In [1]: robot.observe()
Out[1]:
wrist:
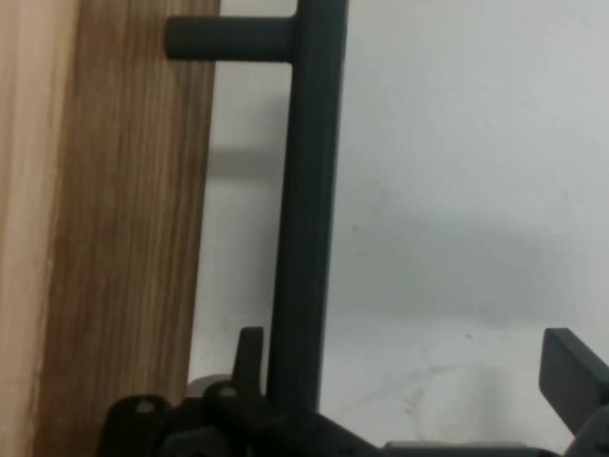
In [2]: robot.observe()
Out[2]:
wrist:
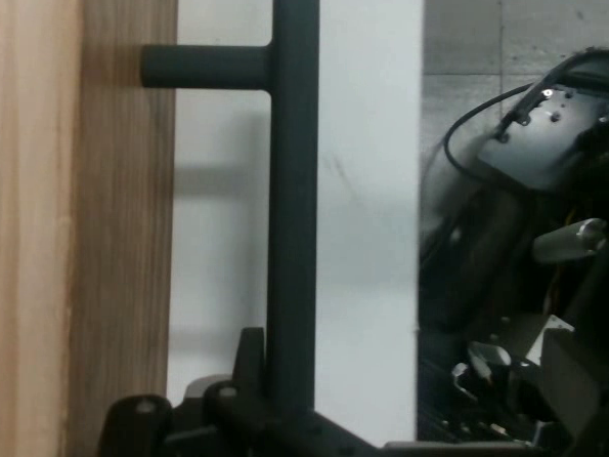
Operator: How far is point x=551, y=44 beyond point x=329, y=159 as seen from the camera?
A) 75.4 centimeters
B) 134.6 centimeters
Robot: A) 75.4 centimeters
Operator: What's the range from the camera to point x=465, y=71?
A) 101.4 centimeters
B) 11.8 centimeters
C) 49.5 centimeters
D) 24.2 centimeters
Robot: A) 101.4 centimeters
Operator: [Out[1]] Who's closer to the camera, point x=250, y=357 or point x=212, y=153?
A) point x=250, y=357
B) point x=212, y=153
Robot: A) point x=250, y=357
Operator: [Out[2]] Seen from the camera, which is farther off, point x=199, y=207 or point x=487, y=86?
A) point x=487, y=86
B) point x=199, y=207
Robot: A) point x=487, y=86
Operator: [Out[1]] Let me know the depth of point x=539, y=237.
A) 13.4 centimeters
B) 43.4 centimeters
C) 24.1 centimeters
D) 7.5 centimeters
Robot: C) 24.1 centimeters
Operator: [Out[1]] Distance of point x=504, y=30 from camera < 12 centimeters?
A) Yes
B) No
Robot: B) No
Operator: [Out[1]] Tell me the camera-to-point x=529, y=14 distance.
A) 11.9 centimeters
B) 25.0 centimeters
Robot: B) 25.0 centimeters
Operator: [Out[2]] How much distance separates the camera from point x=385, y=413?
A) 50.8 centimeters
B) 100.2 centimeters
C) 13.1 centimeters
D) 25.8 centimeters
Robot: D) 25.8 centimeters
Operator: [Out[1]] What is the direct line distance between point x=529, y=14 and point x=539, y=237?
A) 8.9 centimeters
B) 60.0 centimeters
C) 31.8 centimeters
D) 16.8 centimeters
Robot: A) 8.9 centimeters
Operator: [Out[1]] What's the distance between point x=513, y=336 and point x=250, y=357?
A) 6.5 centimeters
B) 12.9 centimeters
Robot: B) 12.9 centimeters
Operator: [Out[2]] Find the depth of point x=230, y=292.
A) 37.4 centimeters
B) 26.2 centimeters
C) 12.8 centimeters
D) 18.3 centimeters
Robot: B) 26.2 centimeters
